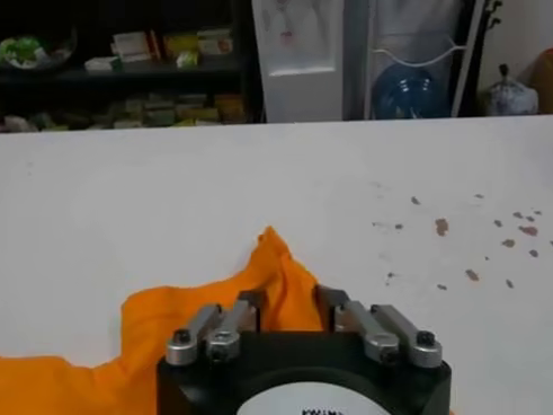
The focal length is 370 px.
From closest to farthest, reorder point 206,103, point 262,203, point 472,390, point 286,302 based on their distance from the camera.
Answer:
point 472,390, point 286,302, point 262,203, point 206,103

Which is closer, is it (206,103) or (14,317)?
(14,317)

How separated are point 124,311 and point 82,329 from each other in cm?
3.3

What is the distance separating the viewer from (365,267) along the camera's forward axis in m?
0.240

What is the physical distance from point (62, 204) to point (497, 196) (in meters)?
0.357

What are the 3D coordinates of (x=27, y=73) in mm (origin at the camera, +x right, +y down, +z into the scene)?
(-1070, -572, 1562)

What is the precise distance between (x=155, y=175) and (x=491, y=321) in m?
0.284

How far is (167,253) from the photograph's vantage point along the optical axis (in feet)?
0.877

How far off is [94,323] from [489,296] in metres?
0.241

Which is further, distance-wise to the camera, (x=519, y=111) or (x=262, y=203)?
(x=519, y=111)

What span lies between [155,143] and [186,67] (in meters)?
1.175

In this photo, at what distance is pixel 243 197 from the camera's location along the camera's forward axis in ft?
0.997

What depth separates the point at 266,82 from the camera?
1379 mm

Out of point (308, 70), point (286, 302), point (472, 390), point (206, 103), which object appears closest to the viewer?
point (472, 390)

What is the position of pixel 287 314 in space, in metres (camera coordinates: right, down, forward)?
(0.007, 0.067, 0.233)

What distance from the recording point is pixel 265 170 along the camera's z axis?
328 mm

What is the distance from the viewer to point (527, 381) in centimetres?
17.9

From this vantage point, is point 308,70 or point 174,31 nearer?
point 308,70

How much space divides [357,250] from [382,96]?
135.7 cm

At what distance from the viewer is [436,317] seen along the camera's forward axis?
8.21 inches

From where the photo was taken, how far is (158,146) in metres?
0.379

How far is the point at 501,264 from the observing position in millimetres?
230

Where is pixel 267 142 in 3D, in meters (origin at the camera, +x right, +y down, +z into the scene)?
(-0.009, -0.063, 0.361)
